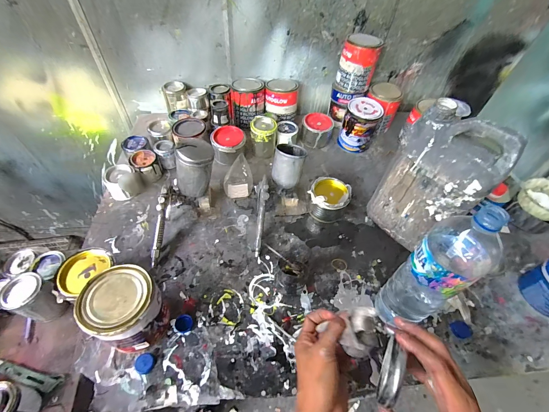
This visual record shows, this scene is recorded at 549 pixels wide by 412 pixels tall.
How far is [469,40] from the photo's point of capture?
869 millimetres

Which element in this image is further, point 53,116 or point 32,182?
point 32,182

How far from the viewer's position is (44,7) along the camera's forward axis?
679 mm

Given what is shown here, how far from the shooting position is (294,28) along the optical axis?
77.5 cm

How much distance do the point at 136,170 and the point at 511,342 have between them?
3.021ft

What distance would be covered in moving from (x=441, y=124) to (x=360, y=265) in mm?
338

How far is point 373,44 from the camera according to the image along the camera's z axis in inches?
28.93

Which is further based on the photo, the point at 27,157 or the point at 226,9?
the point at 27,157

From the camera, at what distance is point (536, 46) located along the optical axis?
1.546 metres

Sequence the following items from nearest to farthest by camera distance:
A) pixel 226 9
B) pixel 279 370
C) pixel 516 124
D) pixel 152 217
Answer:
pixel 279 370, pixel 152 217, pixel 226 9, pixel 516 124

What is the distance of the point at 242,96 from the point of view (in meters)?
0.818

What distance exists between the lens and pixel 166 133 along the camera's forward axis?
2.550ft

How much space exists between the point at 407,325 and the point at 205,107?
80.9 centimetres

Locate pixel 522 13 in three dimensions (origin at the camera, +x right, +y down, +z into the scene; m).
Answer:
(0.779, -0.603, 0.821)

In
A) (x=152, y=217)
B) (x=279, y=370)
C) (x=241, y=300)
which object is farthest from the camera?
(x=152, y=217)

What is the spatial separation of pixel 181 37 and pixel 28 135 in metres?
0.714

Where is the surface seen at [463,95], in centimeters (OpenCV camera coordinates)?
(73.5, -42.9, 101.6)

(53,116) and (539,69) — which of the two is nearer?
(53,116)

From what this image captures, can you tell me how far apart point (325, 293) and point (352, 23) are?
771mm

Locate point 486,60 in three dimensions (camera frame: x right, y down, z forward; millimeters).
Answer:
(755, -515, 928)

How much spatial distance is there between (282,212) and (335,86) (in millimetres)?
467

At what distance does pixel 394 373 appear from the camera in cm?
27.6

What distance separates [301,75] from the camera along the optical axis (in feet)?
2.913
